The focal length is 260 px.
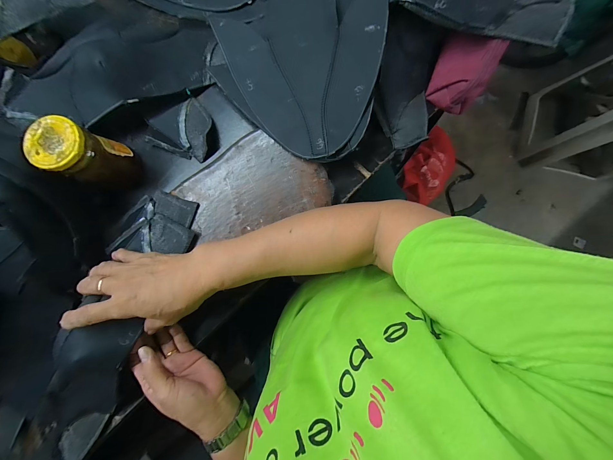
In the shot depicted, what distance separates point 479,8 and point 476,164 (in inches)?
36.43

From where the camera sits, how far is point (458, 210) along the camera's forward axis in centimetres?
110.0

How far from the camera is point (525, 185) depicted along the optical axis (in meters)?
1.090

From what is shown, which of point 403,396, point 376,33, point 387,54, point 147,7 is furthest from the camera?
point 147,7

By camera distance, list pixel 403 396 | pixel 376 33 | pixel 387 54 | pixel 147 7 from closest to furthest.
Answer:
pixel 403 396
pixel 376 33
pixel 387 54
pixel 147 7

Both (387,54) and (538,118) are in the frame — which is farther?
(538,118)

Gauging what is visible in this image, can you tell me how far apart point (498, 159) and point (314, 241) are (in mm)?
1177

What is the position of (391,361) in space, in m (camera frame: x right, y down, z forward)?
(0.060, 0.093, 0.182)

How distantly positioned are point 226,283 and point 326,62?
0.291 meters

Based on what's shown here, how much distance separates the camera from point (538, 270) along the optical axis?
146 millimetres

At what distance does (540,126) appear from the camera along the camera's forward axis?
41.12 inches

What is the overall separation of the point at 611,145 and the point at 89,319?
1695mm

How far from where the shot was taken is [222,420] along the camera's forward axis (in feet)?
1.036

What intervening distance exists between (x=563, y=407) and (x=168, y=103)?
0.460 metres

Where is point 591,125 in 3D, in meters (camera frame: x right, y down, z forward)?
(0.923, -0.338, 0.837)

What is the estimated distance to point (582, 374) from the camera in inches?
4.29

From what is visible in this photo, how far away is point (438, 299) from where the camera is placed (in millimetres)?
186

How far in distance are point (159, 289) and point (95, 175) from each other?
0.617 feet

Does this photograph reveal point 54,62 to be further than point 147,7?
No

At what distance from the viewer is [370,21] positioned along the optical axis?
1.013 ft

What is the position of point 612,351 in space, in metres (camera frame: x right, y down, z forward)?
(0.126, 0.050, 0.106)

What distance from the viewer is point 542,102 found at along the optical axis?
1.056 meters
